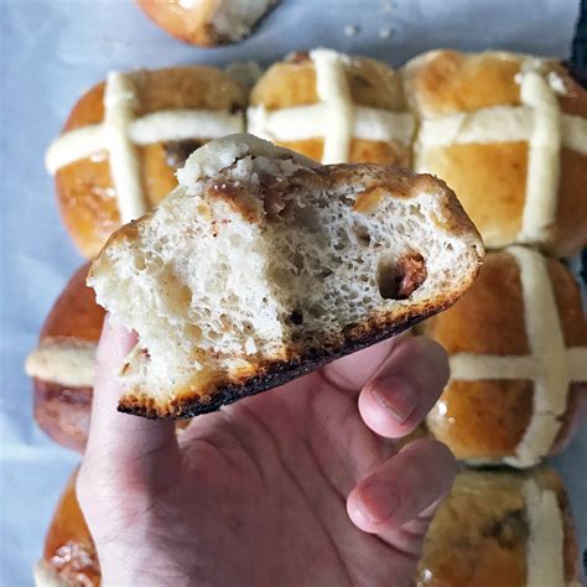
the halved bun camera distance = 27.8 cm
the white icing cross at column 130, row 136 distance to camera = 42.3 cm
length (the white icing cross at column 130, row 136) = 6.9 cm
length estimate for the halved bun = 8.1 cm
